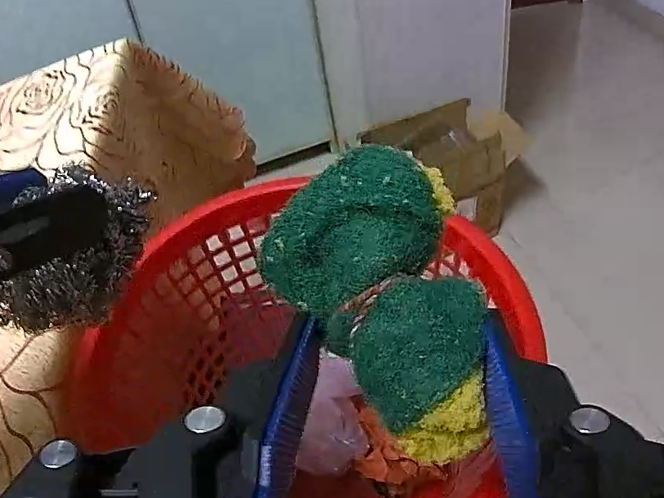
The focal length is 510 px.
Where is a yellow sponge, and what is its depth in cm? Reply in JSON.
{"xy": [450, 432], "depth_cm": 9.8}
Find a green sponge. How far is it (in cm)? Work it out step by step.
Location: (368, 222)
Opposite edges: (262, 273), (433, 186)
Size in pixels = sqrt((433 - 262)^2 + (273 - 186)^2) = 192 px
Physical size: about 4.6 cm
Distance = focal length * physical size / size in pixels = 510 * 4.6 / 192 = 12.2 cm
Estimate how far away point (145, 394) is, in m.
0.221
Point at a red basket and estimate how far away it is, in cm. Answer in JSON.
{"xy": [195, 314], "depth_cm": 26.4}
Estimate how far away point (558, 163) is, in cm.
127.4
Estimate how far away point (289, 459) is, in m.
0.079
